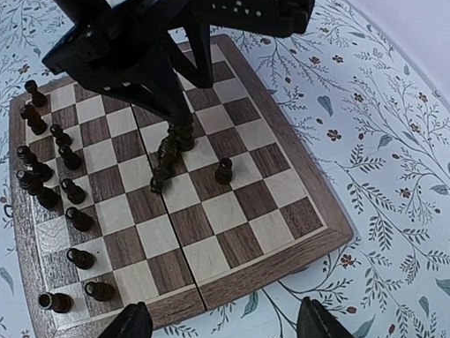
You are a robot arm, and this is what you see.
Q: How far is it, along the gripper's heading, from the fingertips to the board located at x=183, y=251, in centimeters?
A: 11.7cm
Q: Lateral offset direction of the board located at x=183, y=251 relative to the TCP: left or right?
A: Left
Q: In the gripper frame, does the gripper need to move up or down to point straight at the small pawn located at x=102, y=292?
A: Down
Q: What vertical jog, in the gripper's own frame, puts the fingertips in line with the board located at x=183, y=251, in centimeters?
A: Down 7.4cm
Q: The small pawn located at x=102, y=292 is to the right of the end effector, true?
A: No
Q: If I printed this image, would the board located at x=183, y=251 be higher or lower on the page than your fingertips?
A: Higher
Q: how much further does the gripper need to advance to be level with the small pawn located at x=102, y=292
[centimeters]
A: 7.7cm
